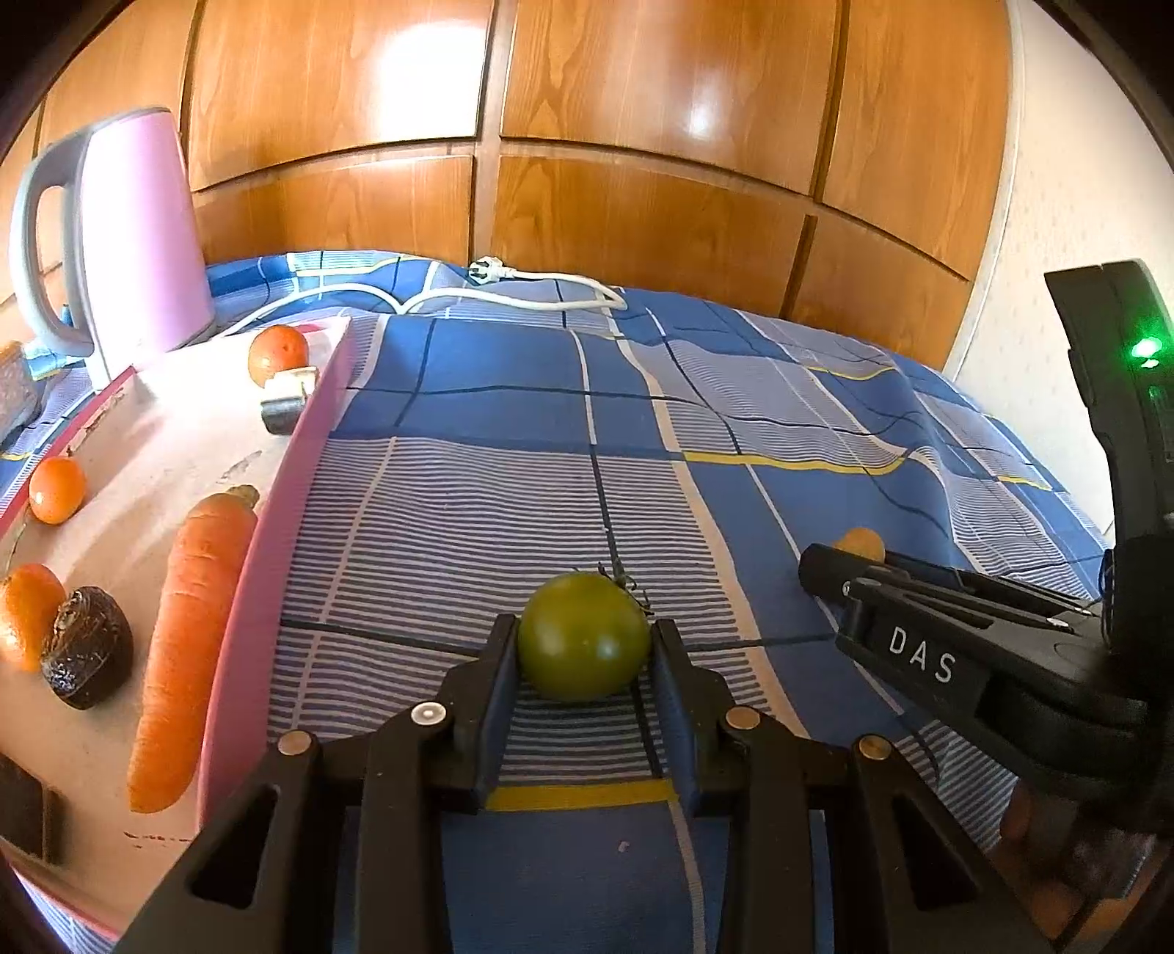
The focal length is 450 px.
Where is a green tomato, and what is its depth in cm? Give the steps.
Pixel: (582, 637)
Edge pixels: (517, 636), (650, 636)
Size in pixels = 650 - 517 = 133 px
Physical size ≈ 3.3 cm
Distance = focal length × physical size / size in pixels = 450 × 3.3 / 133 = 11.2 cm
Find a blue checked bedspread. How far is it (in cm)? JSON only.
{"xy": [734, 410], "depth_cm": 27.0}
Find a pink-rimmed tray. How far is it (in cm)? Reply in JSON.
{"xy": [293, 470], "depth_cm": 13.2}
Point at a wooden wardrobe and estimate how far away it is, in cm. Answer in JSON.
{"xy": [646, 132], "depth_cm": 34.9}
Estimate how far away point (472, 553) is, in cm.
15.0
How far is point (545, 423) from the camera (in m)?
0.226
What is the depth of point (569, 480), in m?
0.191
